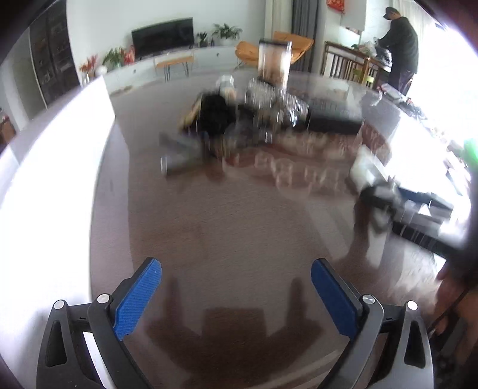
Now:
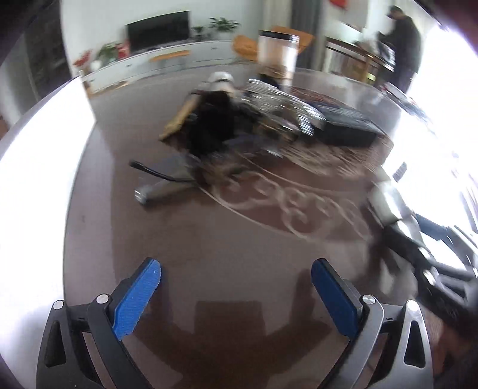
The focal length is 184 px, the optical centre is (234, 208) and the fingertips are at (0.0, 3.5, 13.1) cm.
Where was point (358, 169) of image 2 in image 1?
[341, 149]
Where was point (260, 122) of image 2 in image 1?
[257, 117]
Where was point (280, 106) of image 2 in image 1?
[273, 103]
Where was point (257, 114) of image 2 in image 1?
[255, 110]
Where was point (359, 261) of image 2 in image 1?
[346, 228]
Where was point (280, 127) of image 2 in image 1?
[273, 120]
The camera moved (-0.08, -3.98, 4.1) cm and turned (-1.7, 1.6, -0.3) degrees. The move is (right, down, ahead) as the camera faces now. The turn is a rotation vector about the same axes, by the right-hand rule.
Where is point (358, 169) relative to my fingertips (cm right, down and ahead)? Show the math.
Match in image 1: (341, 149)
Lens distortion: too large to triangulate
Estimated depth ≈ 18.0 cm
Right of the camera ≈ 14.7 cm
Down from the camera ≈ -4.7 cm
From the fingertips = (right, down, depth) - fingertips = (14.7, -4.7, 18.0) - (0.0, 3.5, 13.1) = (14.7, -8.2, 4.9) cm
Would the fingertips close on that exact spot? no
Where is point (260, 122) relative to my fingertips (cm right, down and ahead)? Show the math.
Match in image 1: (257, 117)
Lens distortion: too large to triangulate
Estimated depth ≈ 15.9 cm
Right of the camera ≈ 2.4 cm
Down from the camera ≈ -8.1 cm
From the fingertips = (right, down, depth) - fingertips = (2.4, -8.1, 15.9) - (0.0, 3.5, 13.1) = (2.4, -11.6, 2.8) cm
Would the fingertips close on that exact spot? no
